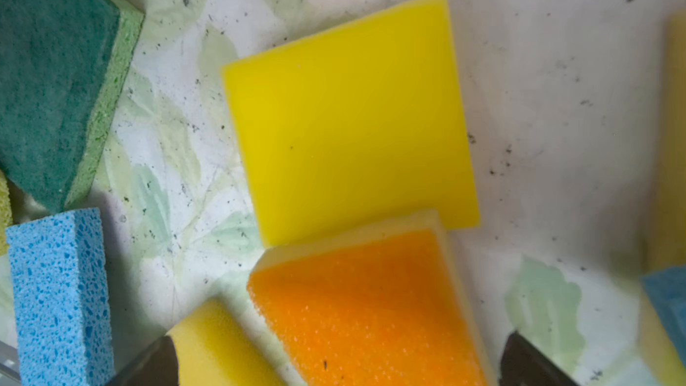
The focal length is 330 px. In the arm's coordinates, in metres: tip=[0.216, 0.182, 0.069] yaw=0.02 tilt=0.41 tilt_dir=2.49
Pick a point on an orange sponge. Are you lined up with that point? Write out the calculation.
Orange sponge: pixel (376, 327)
Where the gripper would land: (349, 319)
Offset right in the picture ≈ 0.009 m
Offset up in the picture ≈ -0.002 m
Picture right, in the arm's axes = (cos(yaw), sin(yaw)) = (cos(0.02), sin(0.02)) = (1.000, 0.020)
Picture up, in the arm's axes = (-sin(yaw), cos(yaw)) = (-0.020, 1.000)
Move = offset right · picture right + offset up · picture up = 0.009 · (1.000, 0.020) + (-0.002) · (-0.020, 1.000) = (0.009, -0.002) m
Goal = tip + move = (0.216, 0.182) + (0.009, -0.002) = (0.225, 0.180) m
Distance to move = √(0.009² + (-0.002)²) = 0.009 m
Lined up (within 0.02 m)? 0.009 < 0.02, so yes
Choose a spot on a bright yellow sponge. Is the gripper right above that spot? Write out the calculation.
Bright yellow sponge: pixel (350, 118)
Where the gripper would land: (349, 319)
Offset right in the picture ≈ -0.006 m
Offset up in the picture ≈ 0.059 m
Picture right, in the arm's axes = (cos(yaw), sin(yaw)) = (cos(0.02), sin(0.02)) = (1.000, 0.020)
Picture up, in the arm's axes = (-sin(yaw), cos(yaw)) = (-0.020, 1.000)
Move = offset right · picture right + offset up · picture up = -0.006 · (1.000, 0.020) + 0.059 · (-0.020, 1.000) = (-0.007, 0.059) m
Goal = tip + move = (0.216, 0.182) + (-0.007, 0.059) = (0.209, 0.241) m
Distance to move = √((-0.007)² + 0.059²) = 0.059 m
Lined up (within 0.02 m)? 0.059 ≥ 0.02, so no
